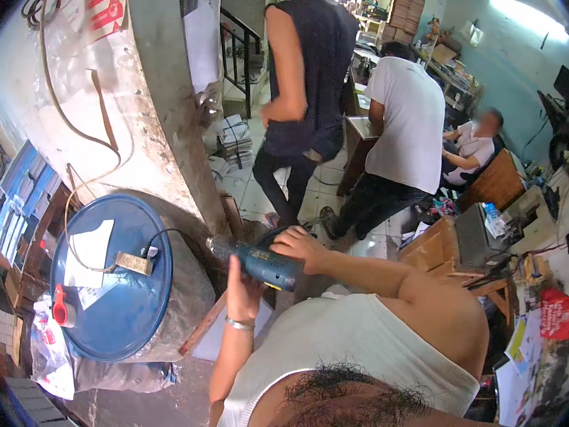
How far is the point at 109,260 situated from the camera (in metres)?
0.516

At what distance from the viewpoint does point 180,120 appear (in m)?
0.465

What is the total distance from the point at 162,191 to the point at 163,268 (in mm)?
263

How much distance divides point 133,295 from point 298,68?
30.01 inches

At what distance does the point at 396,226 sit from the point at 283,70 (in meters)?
1.475

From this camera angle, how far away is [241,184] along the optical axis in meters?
1.686

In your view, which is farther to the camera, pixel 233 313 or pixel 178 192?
pixel 178 192

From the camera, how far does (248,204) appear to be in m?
1.633

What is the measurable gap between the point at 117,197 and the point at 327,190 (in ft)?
4.665

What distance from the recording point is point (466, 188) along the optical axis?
3.679ft

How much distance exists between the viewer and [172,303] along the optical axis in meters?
0.512

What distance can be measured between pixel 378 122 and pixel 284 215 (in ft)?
2.319

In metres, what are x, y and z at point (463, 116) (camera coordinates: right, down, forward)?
(1.832, -0.997, 1.528)

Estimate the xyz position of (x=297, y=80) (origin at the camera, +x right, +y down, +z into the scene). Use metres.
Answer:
(0.032, -0.339, 0.490)

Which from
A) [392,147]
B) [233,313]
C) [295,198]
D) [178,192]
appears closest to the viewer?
[233,313]

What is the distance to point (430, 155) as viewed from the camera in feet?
2.402

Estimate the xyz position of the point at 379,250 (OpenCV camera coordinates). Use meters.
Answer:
(0.683, 0.262, 1.461)

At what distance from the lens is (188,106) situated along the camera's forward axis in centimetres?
47.7

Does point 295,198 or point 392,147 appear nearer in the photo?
point 392,147

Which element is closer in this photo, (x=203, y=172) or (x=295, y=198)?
(x=203, y=172)

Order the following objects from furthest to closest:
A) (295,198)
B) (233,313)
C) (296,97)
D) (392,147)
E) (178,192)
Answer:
1. (295,198)
2. (392,147)
3. (178,192)
4. (296,97)
5. (233,313)

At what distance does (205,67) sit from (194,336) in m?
0.899

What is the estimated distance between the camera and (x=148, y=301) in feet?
1.613
